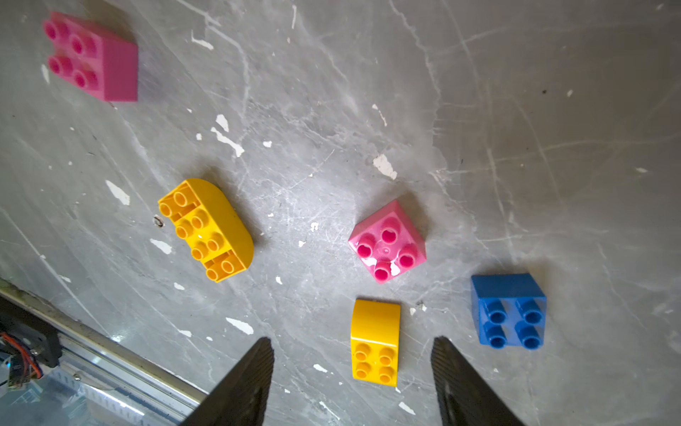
[request] If the blue brick @ (508, 311) is handed over to where the rounded yellow brick @ (376, 342) sits, which way does it travel in the image, right or left?
[reply] left
[request] Which direction, right or left from the camera's perspective, does the rounded yellow brick @ (376, 342) travel if someone pushes it directly away from the blue brick @ (508, 311)?
[reply] left
